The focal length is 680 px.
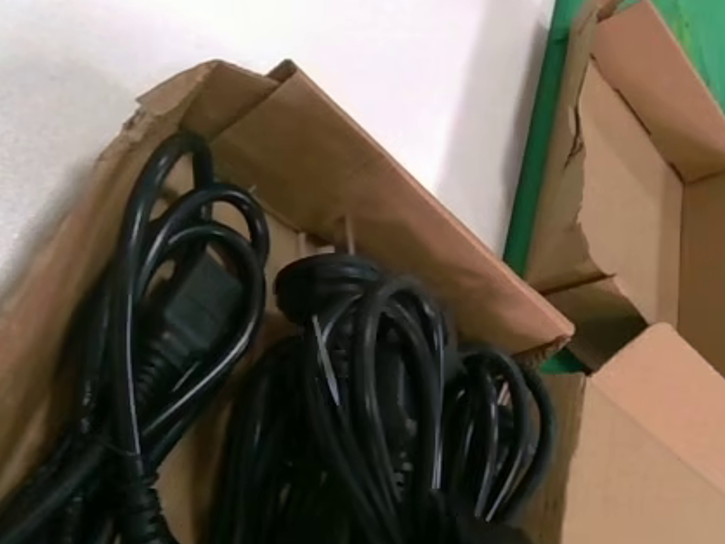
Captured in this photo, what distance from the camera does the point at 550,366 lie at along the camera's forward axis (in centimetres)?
36.9

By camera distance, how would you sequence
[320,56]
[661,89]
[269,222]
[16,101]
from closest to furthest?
1. [16,101]
2. [269,222]
3. [320,56]
4. [661,89]

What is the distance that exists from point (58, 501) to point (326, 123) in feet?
0.456

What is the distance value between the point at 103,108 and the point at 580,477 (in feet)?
0.784

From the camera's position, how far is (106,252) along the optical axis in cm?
19.6

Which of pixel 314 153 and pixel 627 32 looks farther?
pixel 627 32

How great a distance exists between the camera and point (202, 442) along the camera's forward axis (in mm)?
224

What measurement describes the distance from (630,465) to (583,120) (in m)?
0.250

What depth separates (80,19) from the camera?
23.5 centimetres

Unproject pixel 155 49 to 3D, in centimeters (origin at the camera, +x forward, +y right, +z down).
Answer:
(25.4, -7.8, -8.4)

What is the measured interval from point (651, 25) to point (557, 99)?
0.113 metres

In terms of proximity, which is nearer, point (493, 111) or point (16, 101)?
point (16, 101)

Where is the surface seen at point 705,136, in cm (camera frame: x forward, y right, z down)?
(52.7, 26.4, -10.5)

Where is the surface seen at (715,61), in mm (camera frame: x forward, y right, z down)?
(724, 375, -224)

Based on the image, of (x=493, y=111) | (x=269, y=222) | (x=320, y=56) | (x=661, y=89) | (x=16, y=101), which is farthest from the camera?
(x=661, y=89)

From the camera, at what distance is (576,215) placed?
33.6 centimetres

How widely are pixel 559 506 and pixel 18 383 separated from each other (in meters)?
0.211

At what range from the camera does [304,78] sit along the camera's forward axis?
0.215 meters

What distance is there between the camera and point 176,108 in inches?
8.05

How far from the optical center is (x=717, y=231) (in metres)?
0.522

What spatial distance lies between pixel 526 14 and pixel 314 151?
0.977 feet

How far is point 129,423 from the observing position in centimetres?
17.4

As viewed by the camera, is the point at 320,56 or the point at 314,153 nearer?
the point at 314,153
